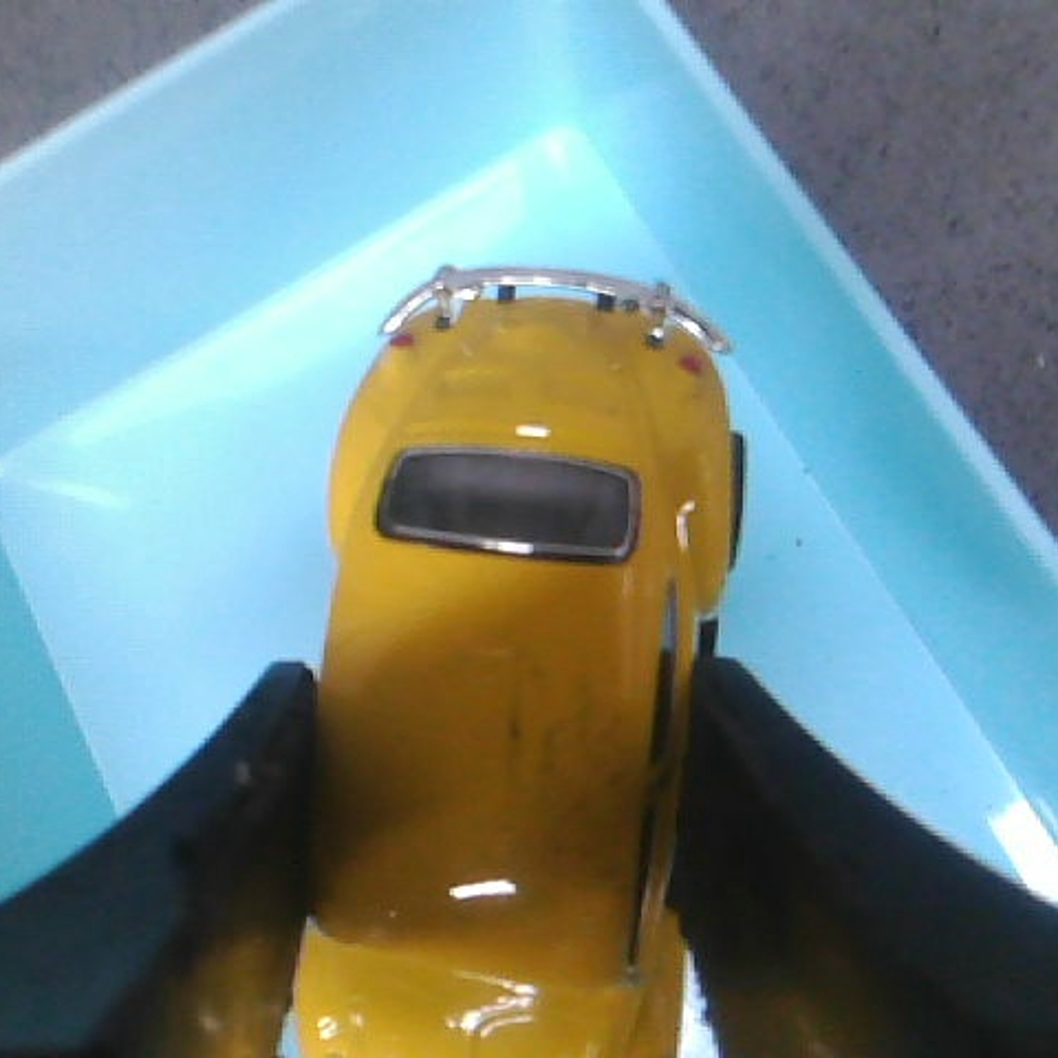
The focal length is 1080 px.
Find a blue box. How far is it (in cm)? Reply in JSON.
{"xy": [60, 574], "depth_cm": 32.0}
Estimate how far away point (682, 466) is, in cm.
11.5
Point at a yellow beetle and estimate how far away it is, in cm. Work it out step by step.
Position in the image: (521, 664)
Edges: (324, 656), (691, 681)
Span in the image = √((691 − 324)² + (681 − 656)²) = 368 px
Real span ≈ 3.6 cm
Depth = focal length × real span ÷ span in the image = 1080 × 3.6 ÷ 368 = 10.6 cm
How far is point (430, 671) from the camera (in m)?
0.10
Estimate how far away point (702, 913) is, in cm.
10.3
